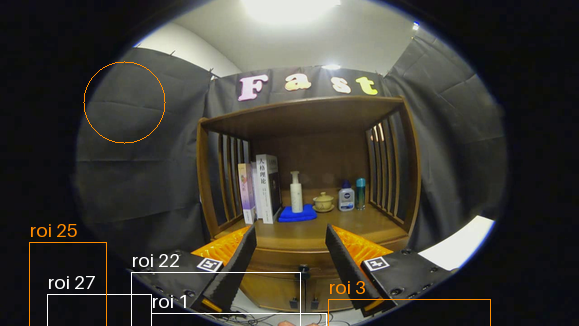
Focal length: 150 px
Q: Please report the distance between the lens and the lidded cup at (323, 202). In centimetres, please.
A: It's about 53.2 centimeters away.
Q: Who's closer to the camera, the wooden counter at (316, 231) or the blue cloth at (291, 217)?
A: The nearer one is the wooden counter.
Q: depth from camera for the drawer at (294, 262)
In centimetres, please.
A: It's about 28.5 centimeters away.
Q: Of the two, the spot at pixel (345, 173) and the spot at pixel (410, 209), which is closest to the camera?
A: It looks like the spot at pixel (410, 209) is nearer.
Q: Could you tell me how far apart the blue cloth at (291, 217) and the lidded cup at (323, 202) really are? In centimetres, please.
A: That's roughly 13.7 centimeters.
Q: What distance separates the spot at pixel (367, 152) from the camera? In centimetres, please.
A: Around 58.6 centimeters.
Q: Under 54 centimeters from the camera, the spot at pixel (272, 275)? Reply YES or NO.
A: YES.
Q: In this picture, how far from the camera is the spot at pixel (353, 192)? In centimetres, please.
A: That's 51.8 centimeters.
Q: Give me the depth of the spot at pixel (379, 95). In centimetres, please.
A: It's 96.0 centimeters away.
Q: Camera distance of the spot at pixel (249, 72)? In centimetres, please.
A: Somewhere near 100.1 centimeters.
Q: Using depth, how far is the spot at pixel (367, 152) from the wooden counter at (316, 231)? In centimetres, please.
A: approx 43.3 centimeters
